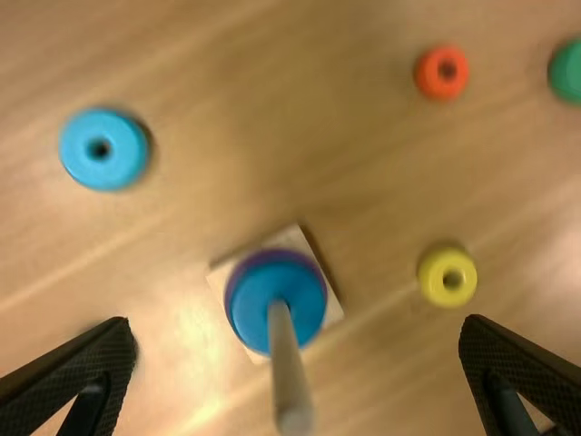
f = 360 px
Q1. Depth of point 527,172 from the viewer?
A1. 32.1cm.

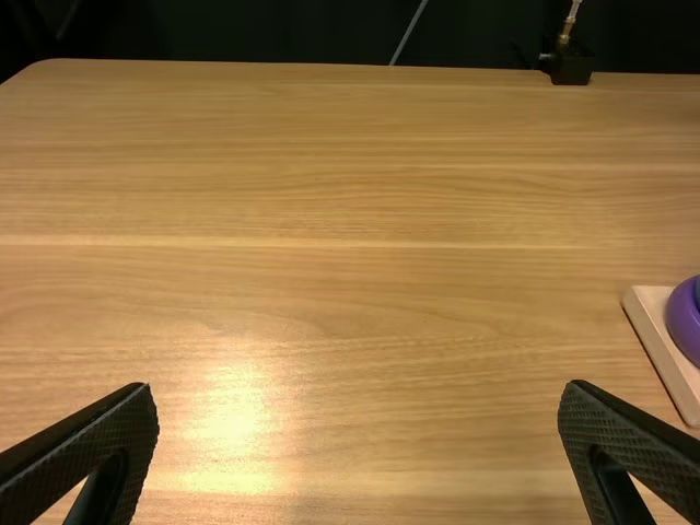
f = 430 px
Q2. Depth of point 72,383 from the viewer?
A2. 22.6cm.

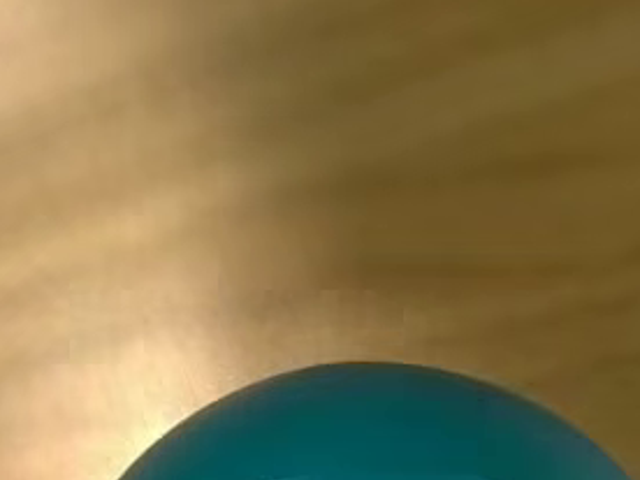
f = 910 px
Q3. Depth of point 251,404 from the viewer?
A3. 8.4cm.

